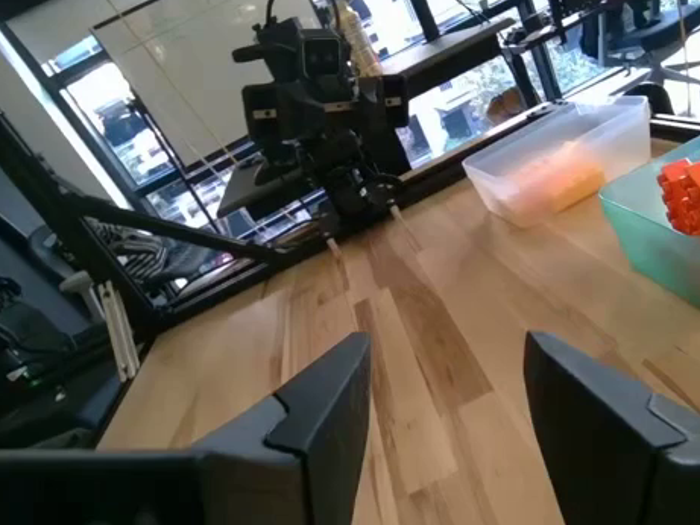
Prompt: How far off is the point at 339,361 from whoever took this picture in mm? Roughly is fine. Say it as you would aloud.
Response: eighty-eight millimetres

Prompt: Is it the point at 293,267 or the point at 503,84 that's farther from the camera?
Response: the point at 503,84

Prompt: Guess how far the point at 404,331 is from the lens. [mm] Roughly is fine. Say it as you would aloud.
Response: four hundred sixty millimetres

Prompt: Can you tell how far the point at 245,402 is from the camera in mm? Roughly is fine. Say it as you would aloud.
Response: four hundred ninety-one millimetres

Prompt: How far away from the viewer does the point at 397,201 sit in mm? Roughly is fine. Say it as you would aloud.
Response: seven hundred fifty-seven millimetres

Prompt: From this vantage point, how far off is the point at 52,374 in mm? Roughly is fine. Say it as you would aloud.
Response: eight hundred twenty-seven millimetres

